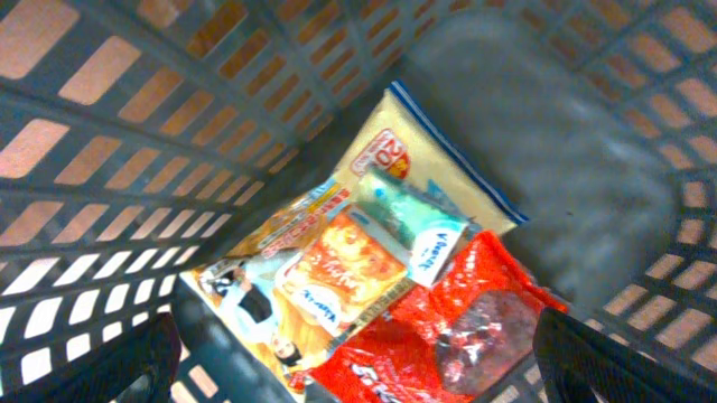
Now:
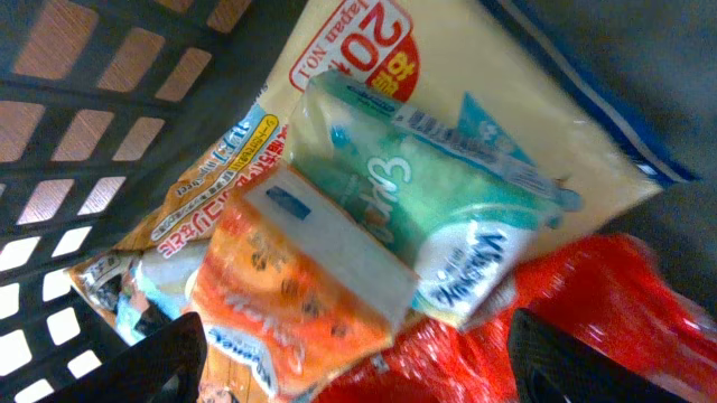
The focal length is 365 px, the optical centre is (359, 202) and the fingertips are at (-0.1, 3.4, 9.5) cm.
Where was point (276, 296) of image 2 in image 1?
[357, 255]
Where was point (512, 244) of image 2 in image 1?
[451, 238]
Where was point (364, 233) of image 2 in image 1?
[389, 234]
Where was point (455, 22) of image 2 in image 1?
[425, 149]
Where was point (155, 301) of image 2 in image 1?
[256, 284]
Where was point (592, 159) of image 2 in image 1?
[485, 209]
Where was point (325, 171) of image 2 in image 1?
[371, 208]
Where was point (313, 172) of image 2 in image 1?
[365, 208]
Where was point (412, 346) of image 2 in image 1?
[405, 303]
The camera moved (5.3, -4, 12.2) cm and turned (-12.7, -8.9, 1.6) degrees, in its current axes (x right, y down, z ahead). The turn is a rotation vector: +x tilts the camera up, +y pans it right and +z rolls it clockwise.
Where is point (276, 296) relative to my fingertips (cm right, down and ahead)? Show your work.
Same point in image 1: (357, 255)
Lens distortion: small
With the camera's turn undone = (357, 255) rotated by (12.7, 8.9, -1.6) degrees = (414, 173)
Disparity in x = 414 - 276 = 138 px
Pixels from centre = 414 - 359 = 55 px
Depth = (focal length · move right - pixels from centre · move ahead) / disparity = (365 · 5.3 - 55 · 12.2) / 138 = (1934.5 - 671) / 138 = 1263.5 / 138 = 9.2 cm
Right of the camera = (x - centre x) · depth / focal length = (276 - 359) · 9.2 / 365 = -2.1 cm
Down from the camera = (y - centre y) · depth / focal length = (296 - 202) · 9.2 / 365 = 2.4 cm
Offset = (right, down, depth) - fingertips = (-2.1, 2.4, 9.2) - (-0.1, 3.4, 9.5) = (-2.0, -1.0, -0.3) cm
Between the fingers? maybe
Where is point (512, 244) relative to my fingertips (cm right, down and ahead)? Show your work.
Same point in image 1: (451, 238)
Lens distortion: small
With the camera's turn undone = (451, 238) rotated by (12.7, 8.9, -1.6) degrees = (515, 153)
Disparity in y = 153 - 244 = -91 px
Pixels from centre = 153 - 202 = -49 px
Depth = (focal length · move down - pixels from centre · move ahead) / disparity = (365 · (-4) - (-49) · 12.2) / (-91) = (-1460 - (-597.8)) / (-91) = -862.2 / (-91) = 9.5 cm
Right of the camera = (x - centre x) · depth / focal length = (512 - 359) · 9.5 / 365 = 4.0 cm
Down from the camera = (y - centre y) · depth / focal length = (244 - 202) · 9.5 / 365 = 1.1 cm
Offset = (right, down, depth) - fingertips = (4.0, 1.1, 9.5) - (-0.1, 3.4, 9.5) = (4.1, -2.3, 0.0) cm
Between the fingers? no
